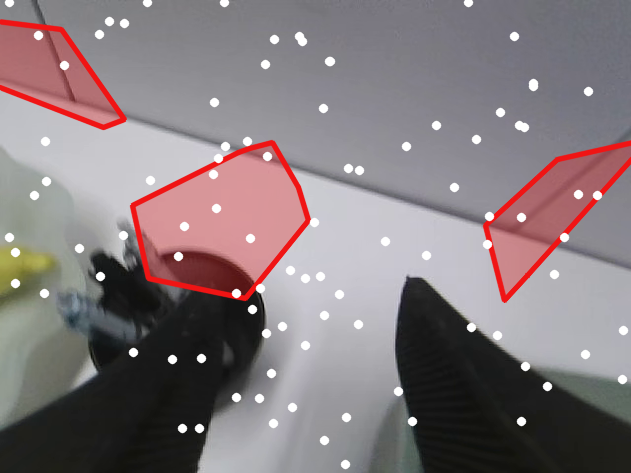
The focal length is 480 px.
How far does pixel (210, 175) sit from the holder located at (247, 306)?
17.5 centimetres.

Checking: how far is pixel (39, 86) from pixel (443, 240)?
36.7 centimetres.

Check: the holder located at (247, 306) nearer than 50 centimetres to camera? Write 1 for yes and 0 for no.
1

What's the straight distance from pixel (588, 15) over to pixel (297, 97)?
18.1 centimetres.

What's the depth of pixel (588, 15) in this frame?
24.1 centimetres.

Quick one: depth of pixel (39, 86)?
42.0 centimetres.

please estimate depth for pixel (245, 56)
32.6 centimetres.

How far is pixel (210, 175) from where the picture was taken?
39.6 centimetres.

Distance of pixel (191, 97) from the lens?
37.6 centimetres.

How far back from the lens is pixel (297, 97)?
34.4 centimetres.

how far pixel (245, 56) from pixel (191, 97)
7.2 centimetres.

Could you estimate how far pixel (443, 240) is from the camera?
39.6 centimetres.

